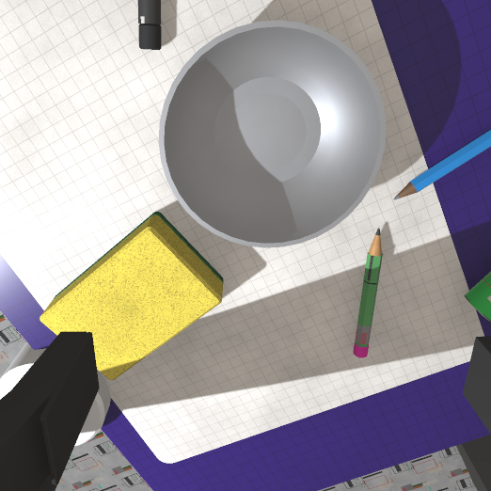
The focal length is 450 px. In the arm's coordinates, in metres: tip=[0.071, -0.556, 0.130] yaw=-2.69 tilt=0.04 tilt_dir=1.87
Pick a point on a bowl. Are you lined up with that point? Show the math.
Bowl: pixel (272, 134)
Spot straight below the gripper: (253, 154)
Error right in the picture: about 0.011 m
Error up in the picture: about 0.014 m
Picture right, in the arm's axes = (cos(yaw), sin(yaw)) = (cos(-2.69), sin(-2.69)) = (-0.900, -0.436)
Picture up, in the arm's axes = (-sin(yaw), cos(yaw)) = (0.436, -0.900)
Move = error right * picture right + error up * picture up = 0.011 * (-0.900, -0.436) + 0.014 * (0.436, -0.900) = (-0.004, -0.017) m
Goal = tip + move = (0.071, -0.556) + (-0.004, -0.017) = (0.067, -0.573) m
Distance to move = sqrt((-0.004)^2 + (-0.017)^2) = 0.017 m
Lined up (within 0.02 m)? 0.017 < 0.02, so yes
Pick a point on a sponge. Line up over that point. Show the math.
Sponge: pixel (137, 295)
Spot straight below the gripper: (253, 154)
Error right in the picture: about -0.077 m
Error up in the picture: about -0.089 m
Picture right, in the arm's axes = (cos(yaw), sin(yaw)) = (cos(-2.69), sin(-2.69)) = (-0.900, -0.436)
Picture up, in the arm's axes = (-sin(yaw), cos(yaw)) = (0.436, -0.900)
Move = error right * picture right + error up * picture up = -0.077 * (-0.900, -0.436) + (-0.089) * (0.436, -0.900) = (0.030, 0.114) m
Goal = tip + move = (0.071, -0.556) + (0.030, 0.114) = (0.101, -0.442) m
Distance to move = sqrt(0.030^2 + 0.114^2) = 0.118 m
Lined up already (within 0.02 m)? 0.118 >= 0.02, so no
